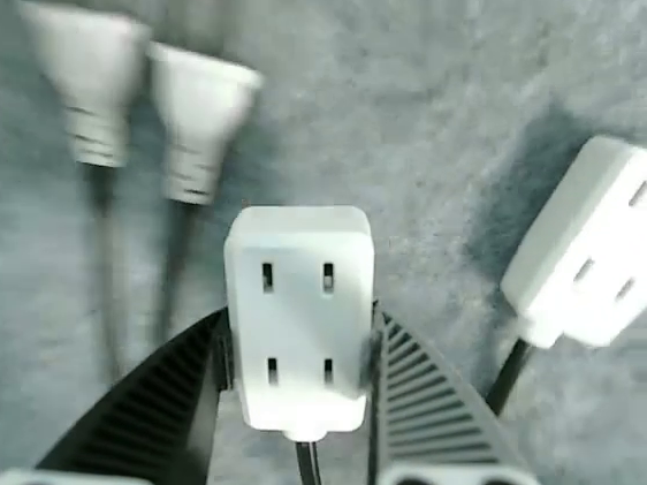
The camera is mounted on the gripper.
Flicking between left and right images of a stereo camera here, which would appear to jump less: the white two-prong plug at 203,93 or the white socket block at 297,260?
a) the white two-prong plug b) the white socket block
a
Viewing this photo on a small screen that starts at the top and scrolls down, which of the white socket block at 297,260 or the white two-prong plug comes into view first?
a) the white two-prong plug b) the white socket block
a
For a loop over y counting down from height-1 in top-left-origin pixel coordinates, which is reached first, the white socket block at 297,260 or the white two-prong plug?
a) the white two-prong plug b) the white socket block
b
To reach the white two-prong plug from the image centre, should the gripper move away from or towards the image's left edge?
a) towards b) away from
a
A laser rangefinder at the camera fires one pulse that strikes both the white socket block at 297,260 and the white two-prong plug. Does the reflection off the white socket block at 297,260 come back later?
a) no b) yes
a
